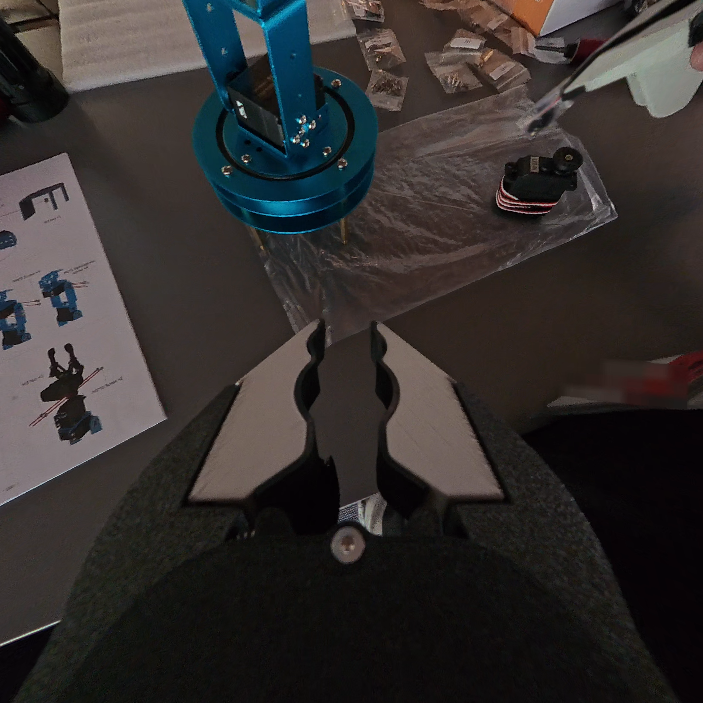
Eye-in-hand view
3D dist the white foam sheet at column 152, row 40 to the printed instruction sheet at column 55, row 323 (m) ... 0.329
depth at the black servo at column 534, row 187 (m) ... 0.238
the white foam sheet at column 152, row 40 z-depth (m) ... 0.325
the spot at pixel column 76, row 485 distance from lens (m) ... 0.204
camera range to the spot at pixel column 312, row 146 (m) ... 0.191
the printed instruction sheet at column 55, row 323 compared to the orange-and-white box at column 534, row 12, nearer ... printed instruction sheet
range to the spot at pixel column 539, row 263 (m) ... 0.250
